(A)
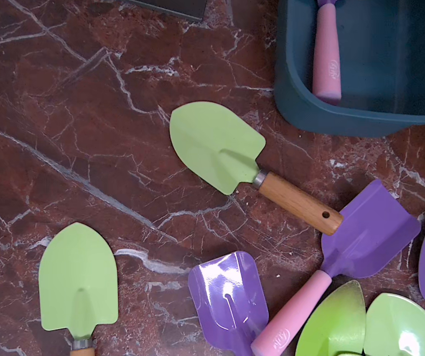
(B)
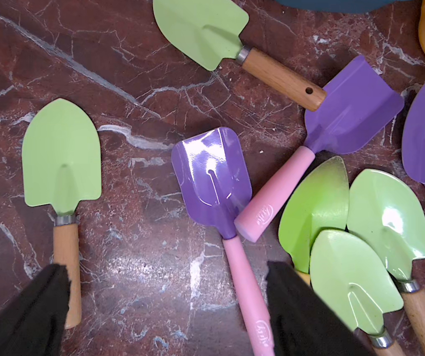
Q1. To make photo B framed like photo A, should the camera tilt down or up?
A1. up

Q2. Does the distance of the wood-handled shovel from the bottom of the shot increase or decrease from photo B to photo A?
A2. decrease

